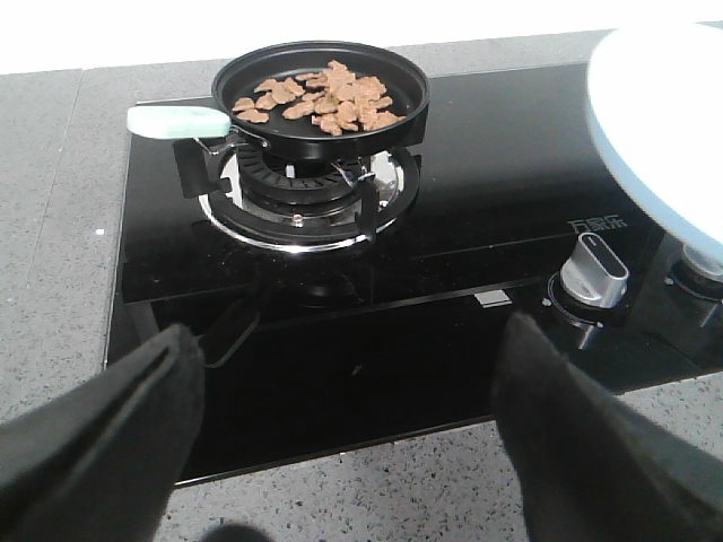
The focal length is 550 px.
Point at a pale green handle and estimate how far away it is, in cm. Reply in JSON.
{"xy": [149, 121], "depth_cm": 31.4}
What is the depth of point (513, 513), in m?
0.28
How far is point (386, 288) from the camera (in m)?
0.39
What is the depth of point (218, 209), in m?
0.42
